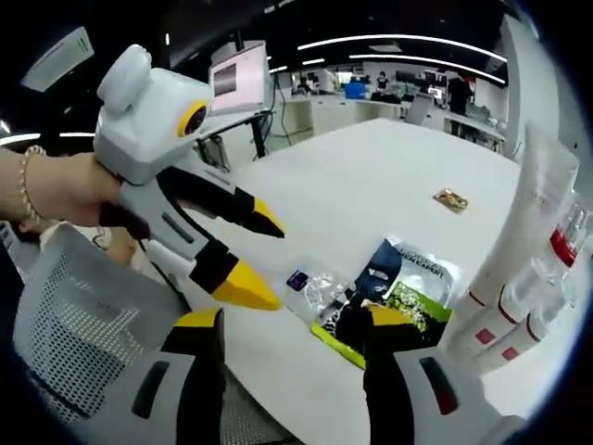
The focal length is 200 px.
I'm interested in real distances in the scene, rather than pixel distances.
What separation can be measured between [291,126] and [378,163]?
3.619 m

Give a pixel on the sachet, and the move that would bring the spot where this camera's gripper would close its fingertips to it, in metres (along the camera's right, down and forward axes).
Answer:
[310, 283], offset (0.008, 0.009, 0.081)

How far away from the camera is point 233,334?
169 mm

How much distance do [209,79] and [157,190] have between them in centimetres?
84.9

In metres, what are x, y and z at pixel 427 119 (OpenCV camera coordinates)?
(1.434, -1.123, 1.512)

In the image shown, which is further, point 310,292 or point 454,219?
point 454,219

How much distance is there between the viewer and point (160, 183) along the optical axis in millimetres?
111

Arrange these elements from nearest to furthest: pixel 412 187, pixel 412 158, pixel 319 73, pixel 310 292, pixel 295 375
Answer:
pixel 295 375 < pixel 310 292 < pixel 412 187 < pixel 412 158 < pixel 319 73

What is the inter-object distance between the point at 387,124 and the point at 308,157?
0.614 meters

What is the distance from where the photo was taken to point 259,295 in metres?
0.119

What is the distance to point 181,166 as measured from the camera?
13.3 cm

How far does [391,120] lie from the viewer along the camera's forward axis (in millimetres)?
895

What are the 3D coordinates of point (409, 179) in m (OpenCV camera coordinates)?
(0.247, -0.096, 0.360)

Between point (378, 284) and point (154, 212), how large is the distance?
208mm

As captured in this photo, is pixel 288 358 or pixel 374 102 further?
pixel 374 102

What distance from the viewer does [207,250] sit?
113 millimetres

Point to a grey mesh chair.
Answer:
(74,324)

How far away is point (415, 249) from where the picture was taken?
0.713ft

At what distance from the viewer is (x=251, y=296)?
0.117 metres
